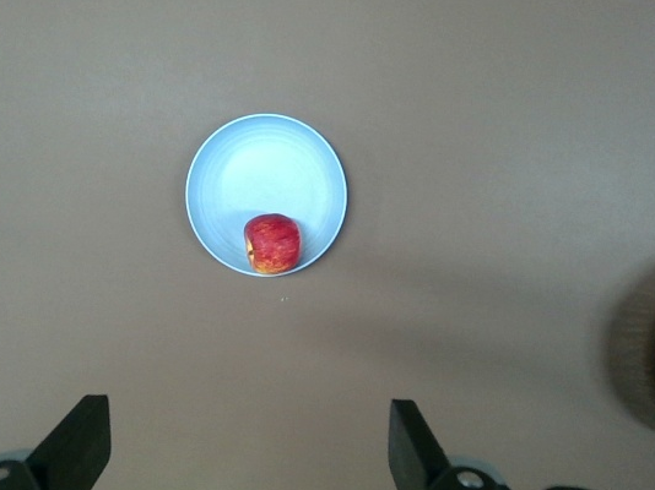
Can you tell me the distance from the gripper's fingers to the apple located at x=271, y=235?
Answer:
38.8 cm
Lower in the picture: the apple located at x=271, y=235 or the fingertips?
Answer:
the fingertips
